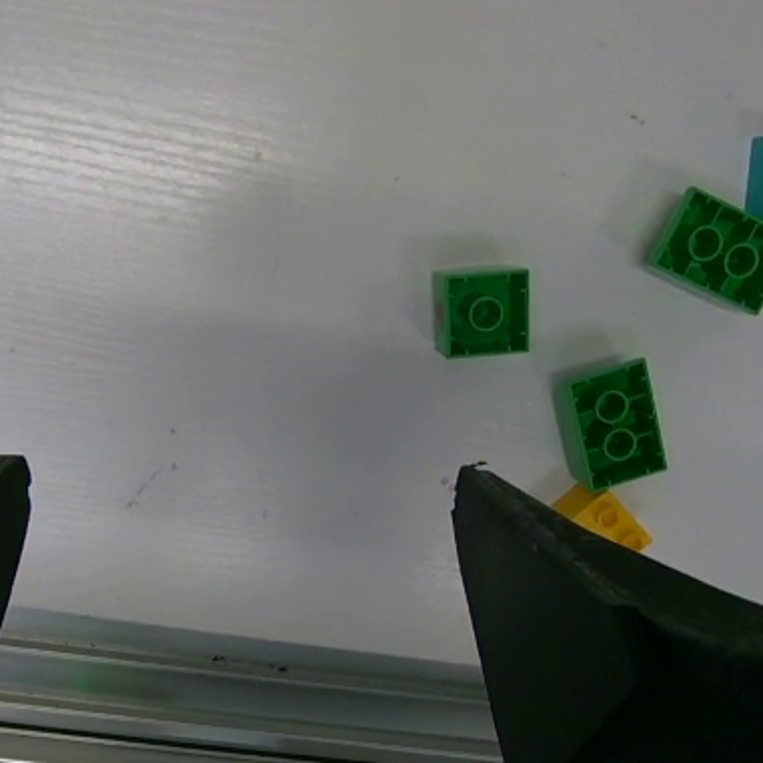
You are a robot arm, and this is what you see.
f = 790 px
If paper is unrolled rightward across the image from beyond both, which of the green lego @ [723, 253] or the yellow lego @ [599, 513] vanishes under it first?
the yellow lego
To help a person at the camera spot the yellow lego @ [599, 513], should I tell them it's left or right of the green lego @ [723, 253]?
left
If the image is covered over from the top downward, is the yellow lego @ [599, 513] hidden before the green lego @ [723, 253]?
no
